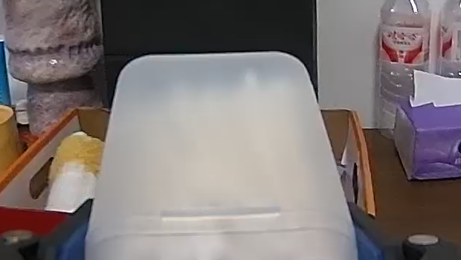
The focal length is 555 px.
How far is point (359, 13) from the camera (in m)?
0.706
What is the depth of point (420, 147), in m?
0.565
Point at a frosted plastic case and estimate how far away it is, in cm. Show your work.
Position in the image: (216, 199)
Edge pixels: (91, 209), (347, 198)
Size in the image = sqrt((347 - 91)^2 + (209 - 198)^2) = 256 px
True size: about 5.5 cm
Distance = focal length * true size / size in the image = 555 * 5.5 / 256 = 11.9 cm
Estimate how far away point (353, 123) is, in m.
0.566
